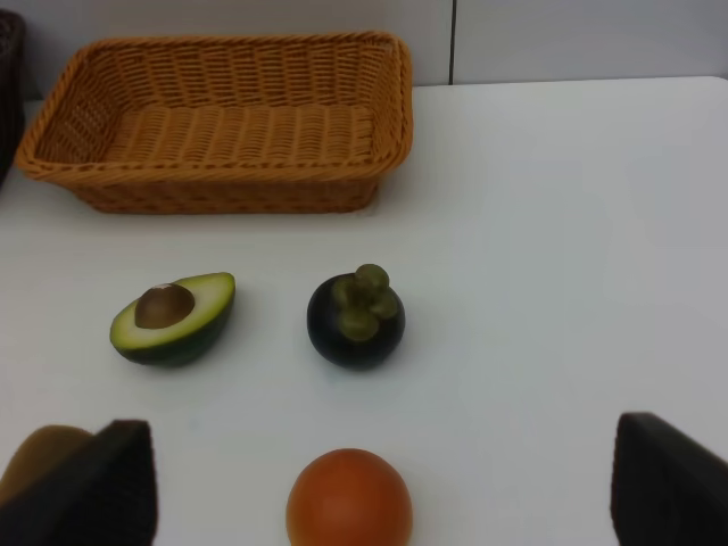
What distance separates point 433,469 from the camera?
0.403 m

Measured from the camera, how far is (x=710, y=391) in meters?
0.427

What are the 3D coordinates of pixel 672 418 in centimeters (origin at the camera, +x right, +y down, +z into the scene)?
(18.7, 8.5, 41.7)

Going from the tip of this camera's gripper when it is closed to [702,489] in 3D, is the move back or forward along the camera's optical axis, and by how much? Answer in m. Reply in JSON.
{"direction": "back", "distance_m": 0.029}

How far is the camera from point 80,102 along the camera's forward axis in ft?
1.973

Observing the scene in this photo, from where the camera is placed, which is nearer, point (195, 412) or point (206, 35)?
point (195, 412)

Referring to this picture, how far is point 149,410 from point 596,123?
1.493 feet

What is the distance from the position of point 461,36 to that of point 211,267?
326 mm

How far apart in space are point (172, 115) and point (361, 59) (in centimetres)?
19.3

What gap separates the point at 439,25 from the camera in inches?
25.18

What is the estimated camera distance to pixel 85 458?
101 mm

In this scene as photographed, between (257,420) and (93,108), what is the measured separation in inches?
13.98

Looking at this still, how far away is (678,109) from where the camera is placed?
0.634 m

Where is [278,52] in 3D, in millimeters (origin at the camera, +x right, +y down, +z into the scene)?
(-76, -206, 631)

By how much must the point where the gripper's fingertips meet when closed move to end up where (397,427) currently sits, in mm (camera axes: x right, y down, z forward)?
(18, 62, 303)

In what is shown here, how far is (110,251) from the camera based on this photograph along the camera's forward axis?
1.797ft

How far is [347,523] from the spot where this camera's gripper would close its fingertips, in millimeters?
224

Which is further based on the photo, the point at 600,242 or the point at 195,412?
the point at 600,242

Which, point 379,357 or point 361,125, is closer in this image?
point 379,357

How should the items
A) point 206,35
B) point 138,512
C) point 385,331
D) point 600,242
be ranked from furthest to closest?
point 206,35 → point 600,242 → point 385,331 → point 138,512

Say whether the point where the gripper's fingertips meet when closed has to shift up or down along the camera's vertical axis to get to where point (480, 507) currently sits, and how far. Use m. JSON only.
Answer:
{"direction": "down", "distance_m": 0.098}

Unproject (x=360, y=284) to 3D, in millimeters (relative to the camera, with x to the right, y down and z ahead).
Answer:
(-1, 5, 427)

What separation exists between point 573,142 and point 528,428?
0.977 ft

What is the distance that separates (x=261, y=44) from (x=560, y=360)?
0.387 meters

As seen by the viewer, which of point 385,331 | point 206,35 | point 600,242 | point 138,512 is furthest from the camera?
point 206,35

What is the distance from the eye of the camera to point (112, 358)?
0.473 metres

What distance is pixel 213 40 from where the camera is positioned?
626mm
